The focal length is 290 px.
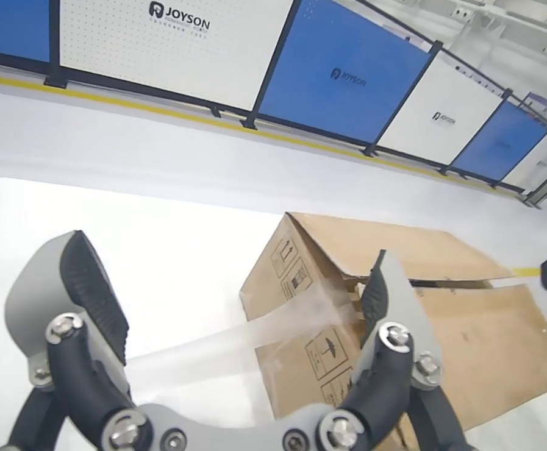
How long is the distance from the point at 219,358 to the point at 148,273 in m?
0.152

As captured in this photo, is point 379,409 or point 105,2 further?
point 105,2

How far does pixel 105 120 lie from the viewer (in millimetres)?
1771

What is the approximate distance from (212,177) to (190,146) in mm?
345

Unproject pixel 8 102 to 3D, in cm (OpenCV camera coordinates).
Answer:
(-155.9, -74.3, 150.8)

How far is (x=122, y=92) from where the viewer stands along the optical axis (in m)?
2.114

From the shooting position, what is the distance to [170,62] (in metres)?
2.036

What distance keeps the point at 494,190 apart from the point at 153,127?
4289 mm

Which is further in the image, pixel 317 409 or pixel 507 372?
pixel 507 372

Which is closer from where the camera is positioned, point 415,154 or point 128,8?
point 128,8

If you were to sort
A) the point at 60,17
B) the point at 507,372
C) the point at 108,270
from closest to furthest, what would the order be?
1. the point at 507,372
2. the point at 108,270
3. the point at 60,17

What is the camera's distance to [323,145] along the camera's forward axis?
2859 mm

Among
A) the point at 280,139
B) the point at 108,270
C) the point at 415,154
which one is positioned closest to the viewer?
the point at 108,270

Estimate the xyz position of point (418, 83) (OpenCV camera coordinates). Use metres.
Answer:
(1.245, -1.230, 2.695)

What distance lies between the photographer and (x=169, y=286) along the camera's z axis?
38.6 cm

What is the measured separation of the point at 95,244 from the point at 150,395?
0.731 ft

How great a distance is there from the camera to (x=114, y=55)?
6.205ft

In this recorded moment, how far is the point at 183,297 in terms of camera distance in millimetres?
383

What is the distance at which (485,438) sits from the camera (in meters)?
0.426

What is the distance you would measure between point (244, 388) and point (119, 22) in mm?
2306

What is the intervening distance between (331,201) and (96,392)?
214.3 cm

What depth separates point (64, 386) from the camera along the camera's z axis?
0.060 meters

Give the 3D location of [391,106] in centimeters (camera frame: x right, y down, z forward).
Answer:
(104.7, -107.0, 278.3)
